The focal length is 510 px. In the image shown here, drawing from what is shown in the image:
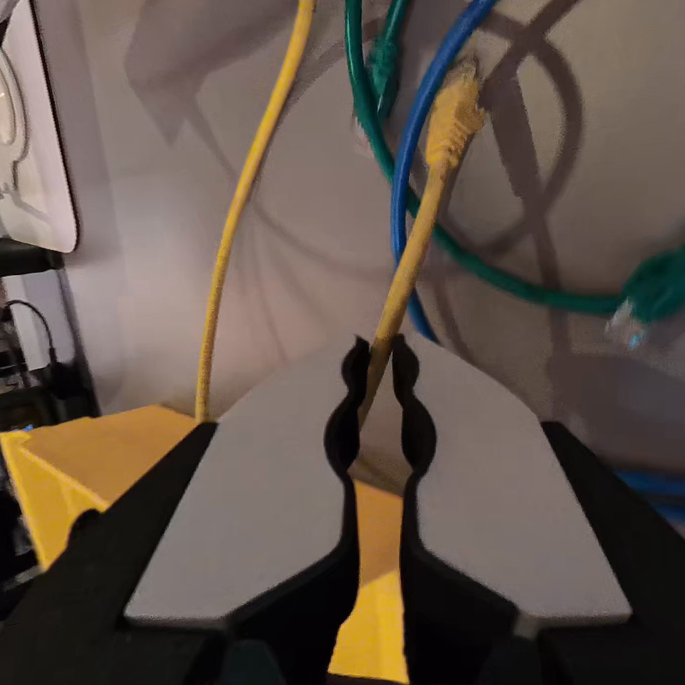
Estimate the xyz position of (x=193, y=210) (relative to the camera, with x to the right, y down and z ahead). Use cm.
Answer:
(-8.6, -7.6, 31.9)

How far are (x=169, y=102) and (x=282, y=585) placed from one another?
0.307 metres

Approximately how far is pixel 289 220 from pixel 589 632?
9.22 inches

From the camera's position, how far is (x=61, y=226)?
443 millimetres

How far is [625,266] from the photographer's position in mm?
158

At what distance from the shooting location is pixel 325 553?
2.70 inches

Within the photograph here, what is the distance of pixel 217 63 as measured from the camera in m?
0.272

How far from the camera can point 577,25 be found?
155mm

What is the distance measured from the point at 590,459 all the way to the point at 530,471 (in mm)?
11

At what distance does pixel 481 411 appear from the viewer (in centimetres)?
9.4

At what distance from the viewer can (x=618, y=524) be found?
0.069 metres

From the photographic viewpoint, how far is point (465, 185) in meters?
0.192

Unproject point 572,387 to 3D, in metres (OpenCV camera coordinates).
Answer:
(0.086, 0.017, 0.179)

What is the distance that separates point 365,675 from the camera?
31.4cm

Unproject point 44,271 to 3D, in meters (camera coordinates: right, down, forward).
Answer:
(-0.264, -0.060, 0.490)
